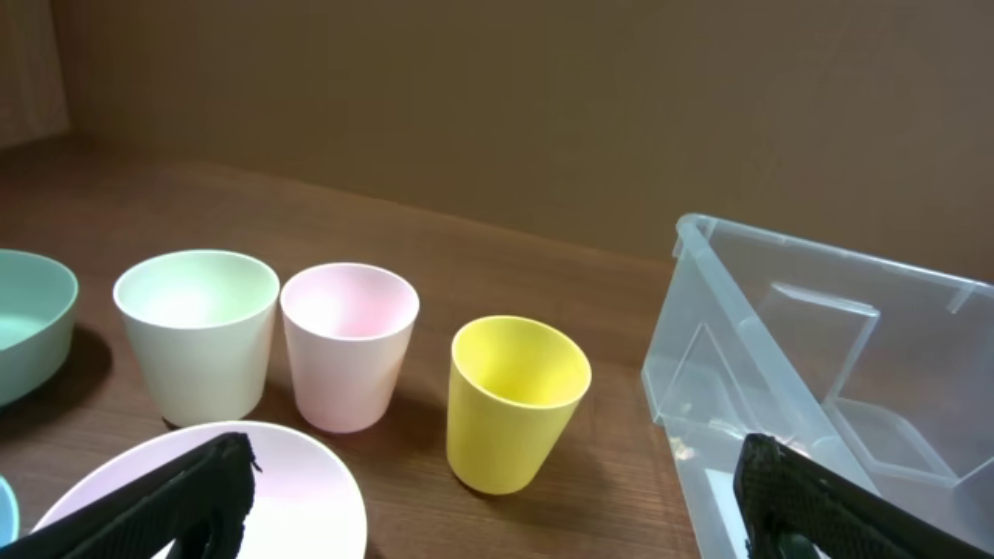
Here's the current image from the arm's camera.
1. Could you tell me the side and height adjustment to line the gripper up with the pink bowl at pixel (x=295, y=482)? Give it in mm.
96 mm left / 120 mm down
